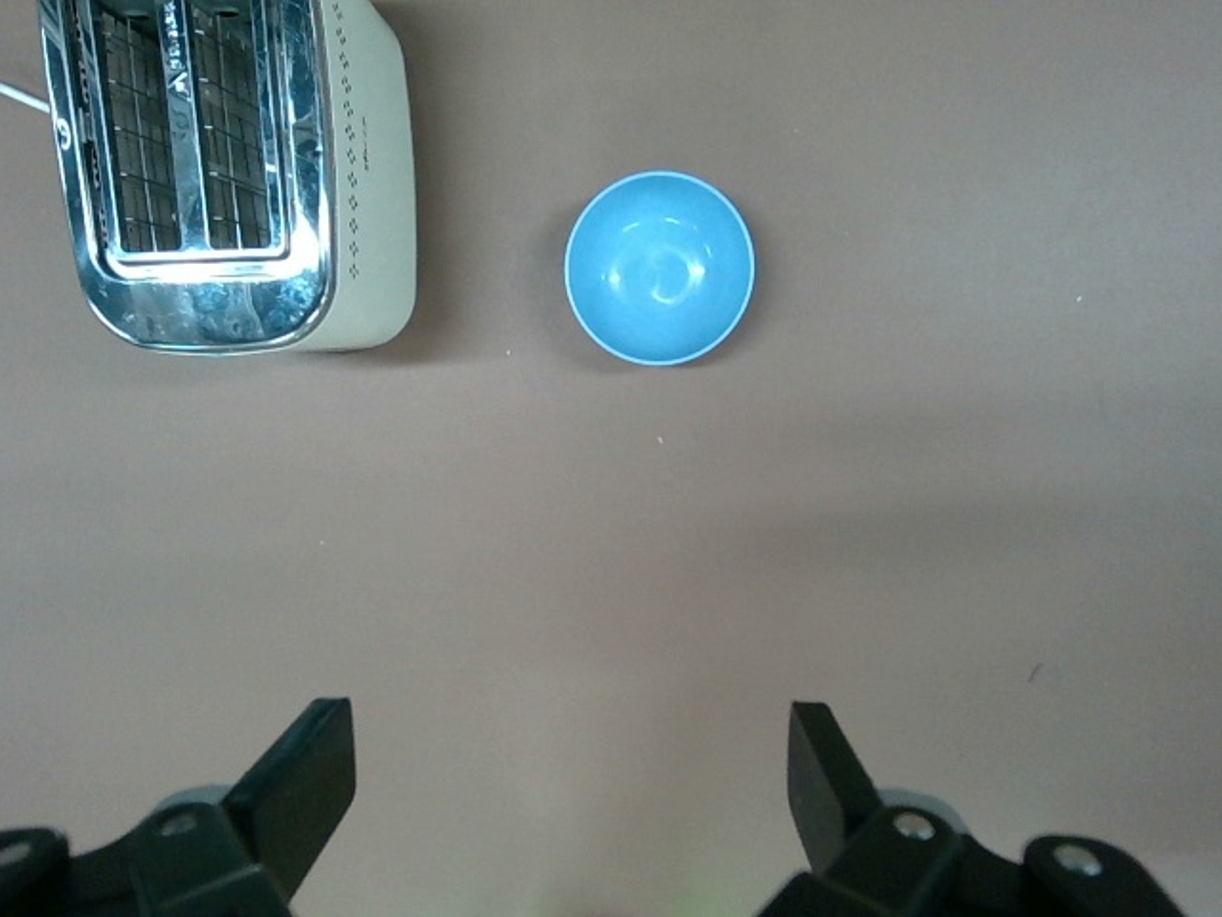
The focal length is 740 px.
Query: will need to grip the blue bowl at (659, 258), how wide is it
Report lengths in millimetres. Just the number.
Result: 135
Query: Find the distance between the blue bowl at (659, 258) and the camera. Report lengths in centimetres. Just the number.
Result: 55.3
